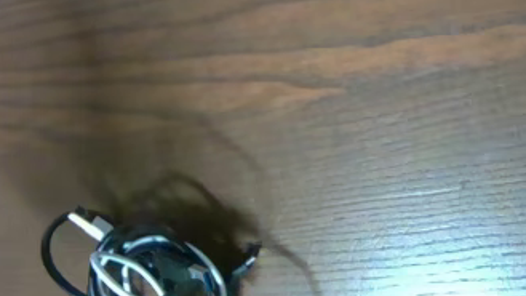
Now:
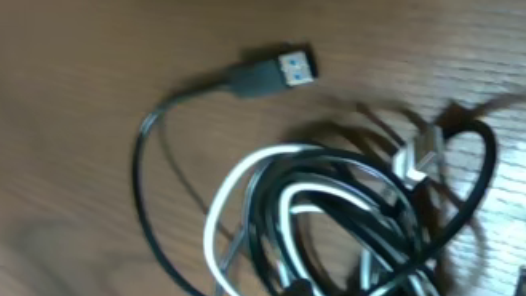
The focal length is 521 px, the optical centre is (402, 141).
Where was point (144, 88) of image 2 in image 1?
out of view
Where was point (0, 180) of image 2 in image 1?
out of view
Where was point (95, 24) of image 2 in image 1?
out of view
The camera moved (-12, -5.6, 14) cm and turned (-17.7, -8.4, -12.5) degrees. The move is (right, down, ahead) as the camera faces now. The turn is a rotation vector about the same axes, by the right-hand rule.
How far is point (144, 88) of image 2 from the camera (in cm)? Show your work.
Same point in image 1: out of view, so can't triangulate
Depth ≈ 25.7 cm
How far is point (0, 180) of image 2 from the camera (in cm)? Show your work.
Same point in image 1: out of view, so can't triangulate
Depth ≈ 35.6 cm
